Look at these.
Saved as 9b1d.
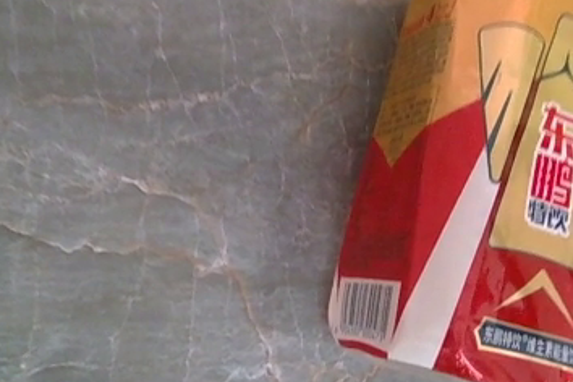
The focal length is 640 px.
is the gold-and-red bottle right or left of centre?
right
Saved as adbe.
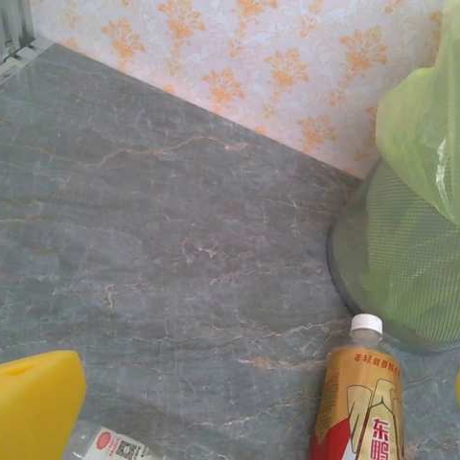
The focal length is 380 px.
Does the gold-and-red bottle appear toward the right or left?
right
